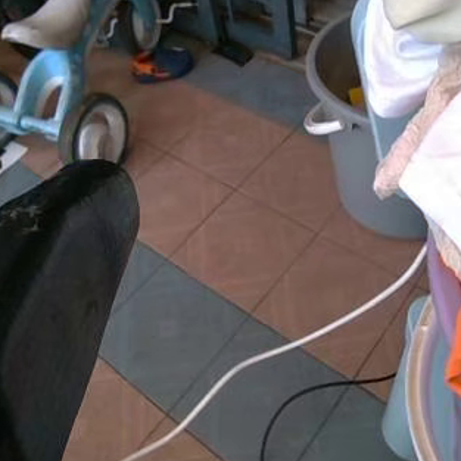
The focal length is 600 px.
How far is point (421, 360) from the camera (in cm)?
38.3
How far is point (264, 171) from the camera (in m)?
1.105
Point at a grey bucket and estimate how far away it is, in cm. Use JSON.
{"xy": [335, 121], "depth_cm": 82.5}
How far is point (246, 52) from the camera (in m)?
1.311
